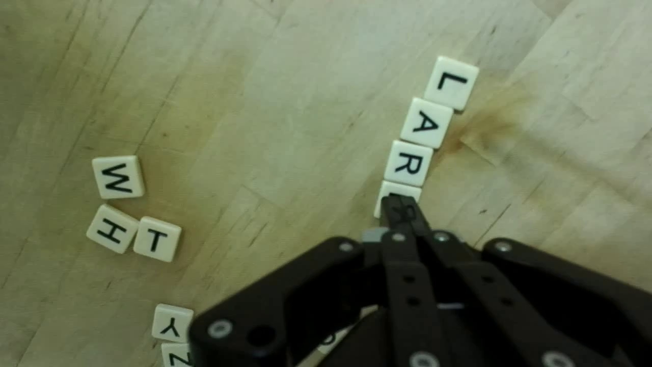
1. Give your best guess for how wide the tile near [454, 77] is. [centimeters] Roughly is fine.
approximately 2 cm
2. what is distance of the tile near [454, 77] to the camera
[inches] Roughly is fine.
approximately 6 in
